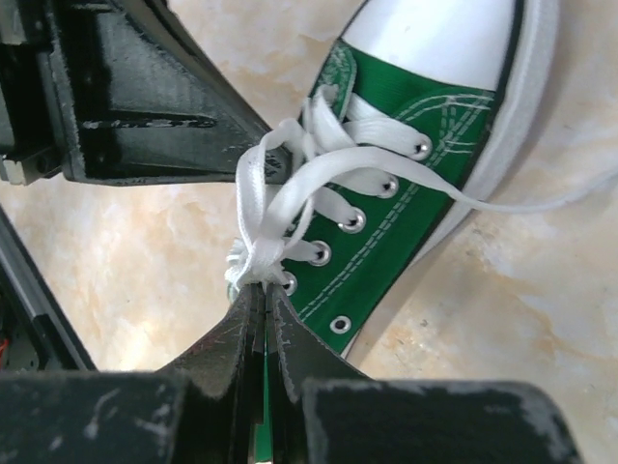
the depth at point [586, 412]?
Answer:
about 164 mm
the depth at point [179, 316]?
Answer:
about 286 mm
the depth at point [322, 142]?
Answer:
about 162 mm
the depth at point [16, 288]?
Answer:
about 421 mm
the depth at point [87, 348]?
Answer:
about 349 mm
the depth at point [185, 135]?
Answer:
about 159 mm
